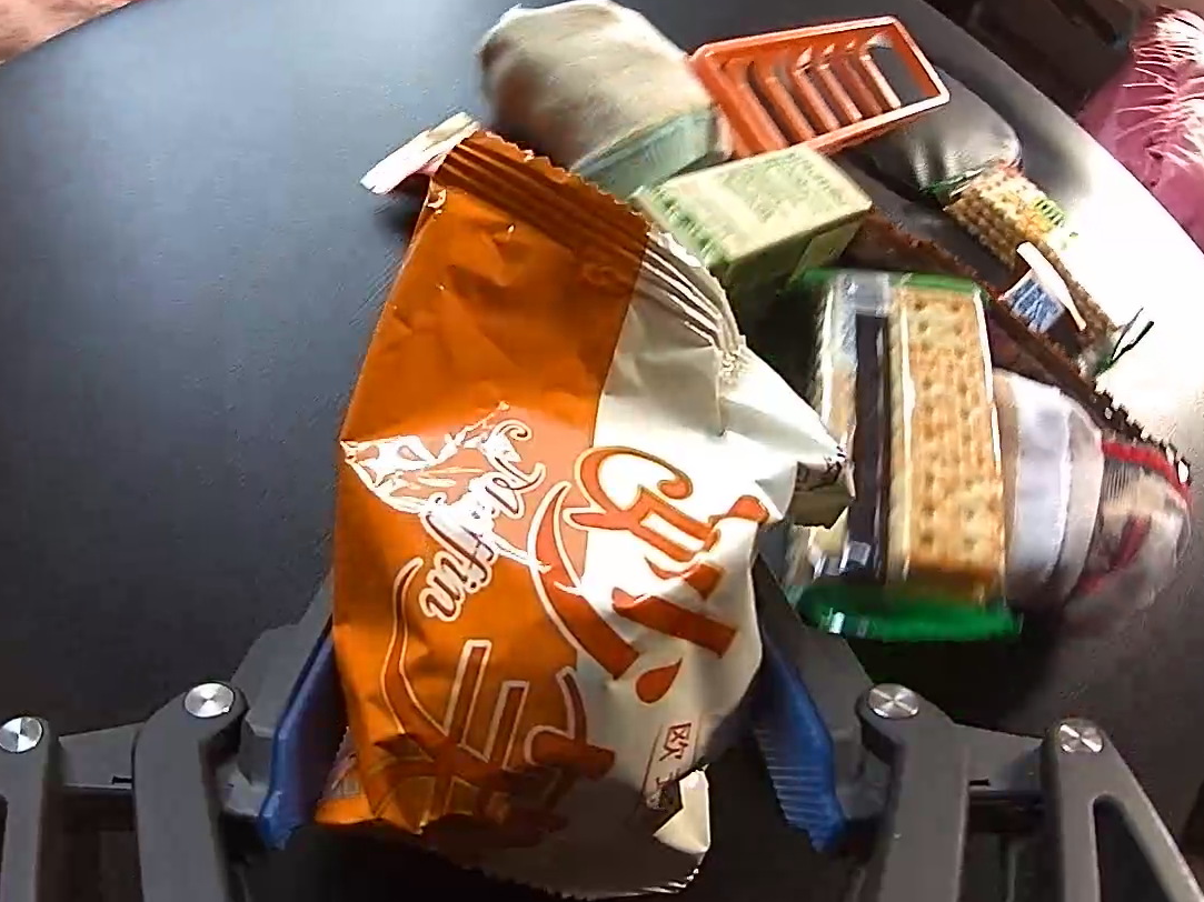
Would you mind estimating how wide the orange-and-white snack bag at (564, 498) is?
The span of the orange-and-white snack bag at (564, 498) from edge to edge is 58 mm.
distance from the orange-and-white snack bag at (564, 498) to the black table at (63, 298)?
In the real scene, the orange-and-white snack bag at (564, 498) and the black table at (63, 298) are separated by 168 mm, point to point.
